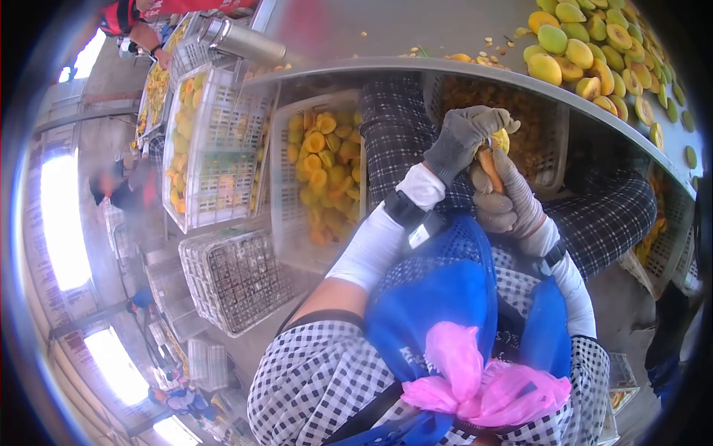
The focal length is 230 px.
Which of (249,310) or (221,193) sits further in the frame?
(249,310)

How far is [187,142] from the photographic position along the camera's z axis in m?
0.550

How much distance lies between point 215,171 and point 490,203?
72.6cm

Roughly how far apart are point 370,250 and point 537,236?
9.68 inches

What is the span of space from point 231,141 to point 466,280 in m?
0.726

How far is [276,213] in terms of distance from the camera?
0.739 m

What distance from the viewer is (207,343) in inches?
62.96

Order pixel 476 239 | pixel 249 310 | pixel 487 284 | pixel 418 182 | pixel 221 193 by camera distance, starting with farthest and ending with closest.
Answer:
pixel 249 310
pixel 221 193
pixel 418 182
pixel 476 239
pixel 487 284

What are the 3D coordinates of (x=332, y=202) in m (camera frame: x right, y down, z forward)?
(-0.114, -0.090, 0.770)

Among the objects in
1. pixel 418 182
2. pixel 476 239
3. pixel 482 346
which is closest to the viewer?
pixel 482 346

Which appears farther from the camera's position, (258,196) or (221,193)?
(258,196)

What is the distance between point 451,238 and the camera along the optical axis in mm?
243

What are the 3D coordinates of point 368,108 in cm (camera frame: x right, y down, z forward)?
(0.4, -22.0, 38.0)

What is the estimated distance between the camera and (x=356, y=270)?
12.53 inches

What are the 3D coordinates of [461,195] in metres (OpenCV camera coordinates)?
(0.169, -0.057, 0.376)

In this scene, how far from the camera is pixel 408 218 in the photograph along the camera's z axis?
30.6 cm

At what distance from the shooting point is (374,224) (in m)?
0.320

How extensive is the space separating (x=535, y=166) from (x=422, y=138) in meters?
0.411

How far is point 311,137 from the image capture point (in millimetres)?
632

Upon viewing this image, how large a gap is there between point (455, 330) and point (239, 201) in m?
0.804

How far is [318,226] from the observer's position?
0.859 metres

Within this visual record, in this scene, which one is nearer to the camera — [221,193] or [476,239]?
[476,239]

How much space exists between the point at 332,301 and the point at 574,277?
0.352 metres
